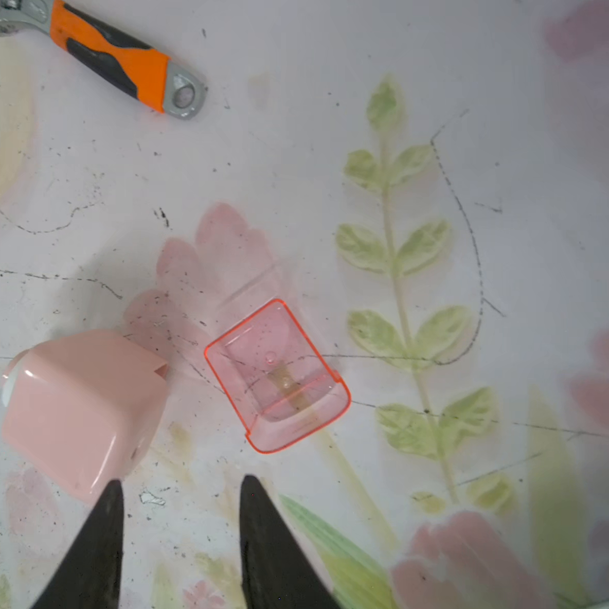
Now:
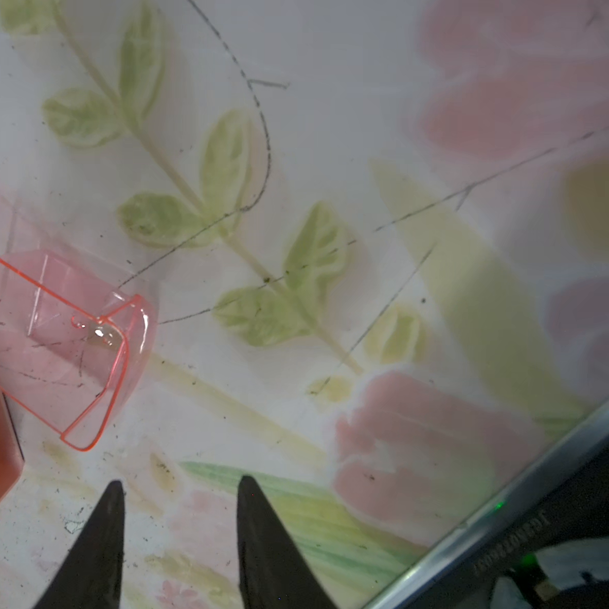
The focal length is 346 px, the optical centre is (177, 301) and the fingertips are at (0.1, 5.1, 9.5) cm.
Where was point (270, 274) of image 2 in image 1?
[430, 409]
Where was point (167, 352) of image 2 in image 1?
[324, 415]
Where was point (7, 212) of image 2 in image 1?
[266, 263]
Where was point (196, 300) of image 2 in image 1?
[369, 395]
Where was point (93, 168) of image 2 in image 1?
[350, 278]
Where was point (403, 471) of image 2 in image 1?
[448, 584]
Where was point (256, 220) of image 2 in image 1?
[441, 373]
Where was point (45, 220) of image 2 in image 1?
[291, 285]
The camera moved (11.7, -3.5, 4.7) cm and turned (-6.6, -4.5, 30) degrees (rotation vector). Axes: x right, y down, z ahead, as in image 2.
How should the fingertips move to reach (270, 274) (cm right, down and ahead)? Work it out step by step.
Same point in image 1: (430, 409)
Lens distortion: small
Corrected for the turn = (430, 409) rotated by (6.6, 4.5, -30) degrees = (483, 219)
Parallax in x = 483 − 270 = 213 px
Pixels from centre = 483 − 177 = 306 px
Depth = (focal length × move right − pixels from centre × move ahead) ÷ parallax = (346 × 11.7 − 306 × 4.7) ÷ 213 = (4048.2 − 1438.2) ÷ 213 = 2610 ÷ 213 = 12.3 cm
Right of the camera = (x − centre x) × depth ÷ focal length = (270 − 177) × 12.3 ÷ 346 = 3.3 cm
Down from the camera = (y − centre y) × depth ÷ focal length = (274 − 301) × 12.3 ÷ 346 = -1.0 cm
Offset = (right, down, depth) − fingertips = (3.3, -1.0, 12.3) − (0.1, 5.1, 9.5) = (3.2, -6.1, 2.8) cm
Between the fingers? no
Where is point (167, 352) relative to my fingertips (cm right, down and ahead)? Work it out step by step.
Same point in image 1: (324, 415)
Lens distortion: small
Corrected for the turn = (324, 415) rotated by (6.6, 4.5, -30) degrees = (382, 281)
Parallax in x = 382 − 167 = 215 px
Pixels from centre = 382 − 177 = 205 px
Depth = (focal length × move right − pixels from centre × move ahead) ÷ parallax = (346 × 11.7 − 205 × 4.7) ÷ 215 = (4048.2 − 963.5) ÷ 215 = 3084.7 ÷ 215 = 14.3 cm
Right of the camera = (x − centre x) × depth ÷ focal length = (167 − 177) × 14.3 ÷ 346 = -0.4 cm
Down from the camera = (y − centre y) × depth ÷ focal length = (352 − 301) × 14.3 ÷ 346 = 2.1 cm
Offset = (right, down, depth) − fingertips = (-0.4, 2.1, 14.3) − (0.1, 5.1, 9.5) = (-0.5, -3.0, 4.8) cm
Between the fingers? no
